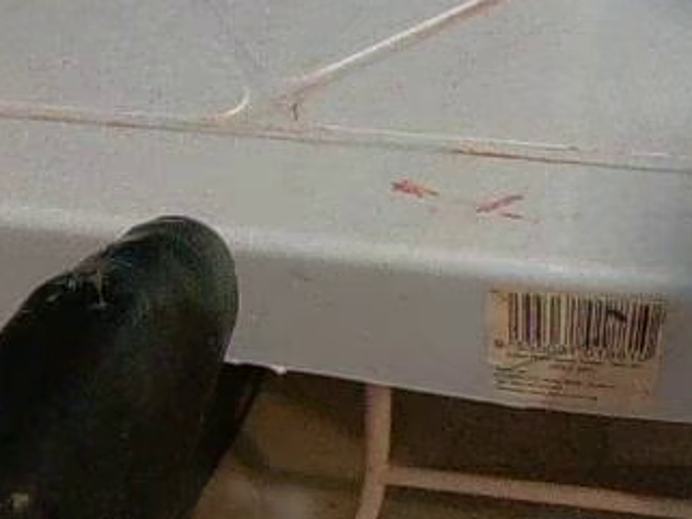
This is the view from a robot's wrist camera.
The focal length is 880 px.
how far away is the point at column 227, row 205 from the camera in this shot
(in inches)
7
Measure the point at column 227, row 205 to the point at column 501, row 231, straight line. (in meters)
0.05
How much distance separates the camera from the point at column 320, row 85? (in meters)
0.20
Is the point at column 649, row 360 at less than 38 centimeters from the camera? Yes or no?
Yes
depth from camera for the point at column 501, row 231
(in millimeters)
162
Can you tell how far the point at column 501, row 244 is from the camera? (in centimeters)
16
